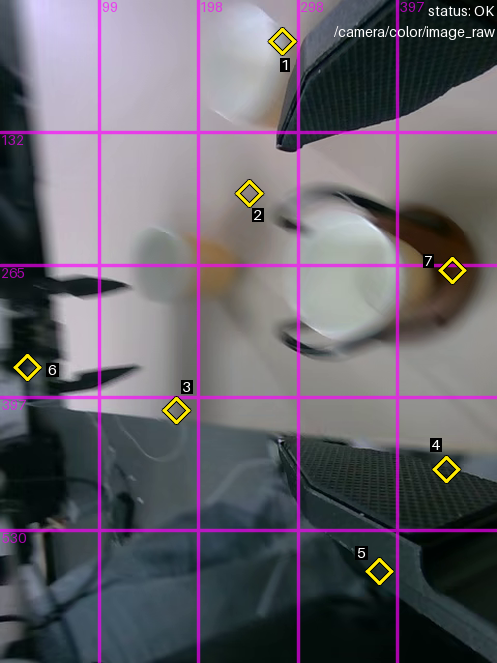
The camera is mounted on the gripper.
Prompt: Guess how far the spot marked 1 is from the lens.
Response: 11.2 inches

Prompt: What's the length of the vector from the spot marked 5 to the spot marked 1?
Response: 12.8 inches

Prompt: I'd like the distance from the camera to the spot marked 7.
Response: 11.0 inches

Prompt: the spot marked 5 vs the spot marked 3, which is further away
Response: the spot marked 3

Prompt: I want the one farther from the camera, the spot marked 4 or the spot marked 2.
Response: the spot marked 2

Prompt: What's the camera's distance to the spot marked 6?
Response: 13.1 inches

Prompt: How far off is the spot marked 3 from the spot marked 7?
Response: 13.7 inches

